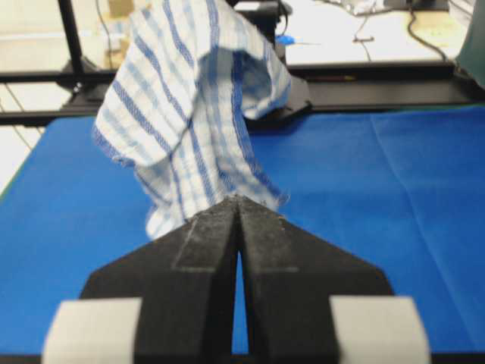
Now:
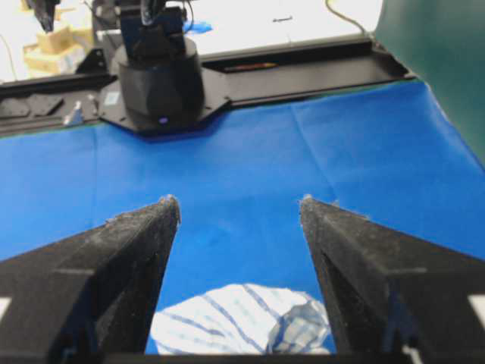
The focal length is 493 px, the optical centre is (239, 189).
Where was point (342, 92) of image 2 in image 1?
[421, 109]
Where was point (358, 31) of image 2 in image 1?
[439, 57]
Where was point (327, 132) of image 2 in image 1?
[404, 143]
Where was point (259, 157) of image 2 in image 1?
[335, 158]
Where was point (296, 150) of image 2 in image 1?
[372, 156]
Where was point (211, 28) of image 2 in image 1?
[294, 41]
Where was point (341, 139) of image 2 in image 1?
[417, 150]
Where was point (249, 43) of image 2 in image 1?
[330, 58]
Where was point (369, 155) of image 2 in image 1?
[444, 168]
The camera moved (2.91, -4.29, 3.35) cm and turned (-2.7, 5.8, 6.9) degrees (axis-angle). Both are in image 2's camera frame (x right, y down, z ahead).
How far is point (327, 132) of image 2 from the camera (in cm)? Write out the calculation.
In image 1: (404, 143)
Lens distortion: small
Without the rotation = (404, 143) rotated by (2.7, -5.8, -6.9) degrees = (343, 105)
Parallax in y = 105 - 132 = -27 px
Pixels from centre = 105 - 189 = -84 px
Depth = (focal length × move down - pixels from centre × move ahead) / parallax = (493 × (-4.29) - (-84) × 3.35) / (-27) = (-2114.97 - (-281.4)) / (-27) = -1833.57 / (-27) = 67.9 cm
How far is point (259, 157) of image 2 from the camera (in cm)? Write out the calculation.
In image 1: (335, 158)
Lens distortion: small
Without the rotation = (335, 158) rotated by (2.7, -5.8, -6.9) degrees = (279, 127)
Parallax in y = 127 - 157 = -30 px
Pixels from centre = 127 - 189 = -62 px
Depth = (focal length × move down - pixels from centre × move ahead) / parallax = (493 × (-4.29) - (-62) × 3.35) / (-30) = (-2114.97 - (-207.7)) / (-30) = -1907.27 / (-30) = 63.6 cm
